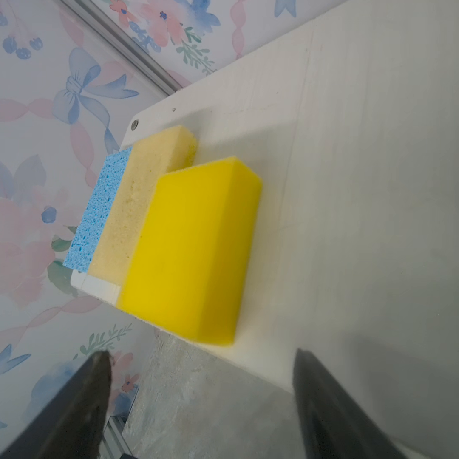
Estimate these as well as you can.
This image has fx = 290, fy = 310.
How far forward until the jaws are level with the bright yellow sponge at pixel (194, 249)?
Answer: around 5.7 cm
